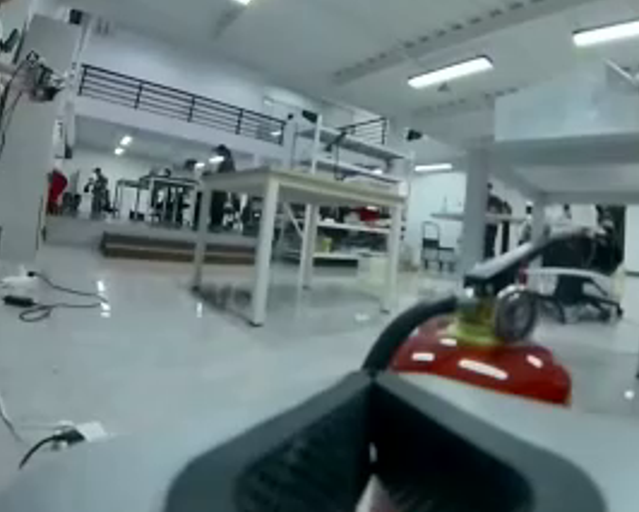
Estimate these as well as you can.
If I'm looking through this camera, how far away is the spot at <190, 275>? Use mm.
2741 millimeters.
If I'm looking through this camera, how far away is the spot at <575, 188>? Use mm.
1129 millimeters.
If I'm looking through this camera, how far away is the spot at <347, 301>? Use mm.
2495 millimeters.
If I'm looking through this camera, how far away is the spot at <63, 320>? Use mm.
1269 millimeters.
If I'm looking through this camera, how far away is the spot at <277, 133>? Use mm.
5398 millimeters.
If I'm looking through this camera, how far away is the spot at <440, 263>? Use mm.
4703 millimeters.
